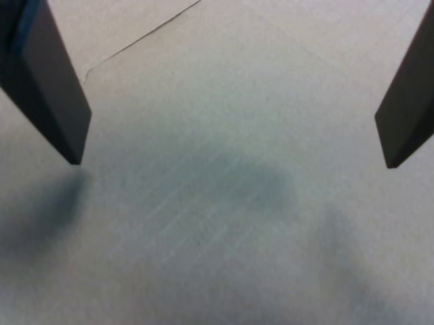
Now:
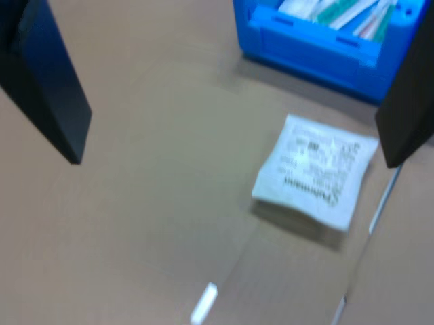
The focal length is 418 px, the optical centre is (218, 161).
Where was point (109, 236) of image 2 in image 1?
out of view
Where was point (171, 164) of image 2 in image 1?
out of view
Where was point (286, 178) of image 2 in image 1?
out of view
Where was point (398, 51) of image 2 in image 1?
out of view
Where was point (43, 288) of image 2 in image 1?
out of view
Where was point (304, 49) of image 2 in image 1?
out of view
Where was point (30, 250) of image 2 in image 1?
out of view
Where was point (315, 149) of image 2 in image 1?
out of view
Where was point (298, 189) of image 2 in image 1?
out of view
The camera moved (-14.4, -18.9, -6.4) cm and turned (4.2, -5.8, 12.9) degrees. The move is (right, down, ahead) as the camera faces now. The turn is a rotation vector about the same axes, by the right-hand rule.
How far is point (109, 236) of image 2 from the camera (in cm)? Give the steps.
In image 1: out of view, so can't triangulate
Estimated depth ≈ 32.7 cm
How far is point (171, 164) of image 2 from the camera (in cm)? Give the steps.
In image 1: out of view, so can't triangulate
Estimated depth ≈ 36.0 cm
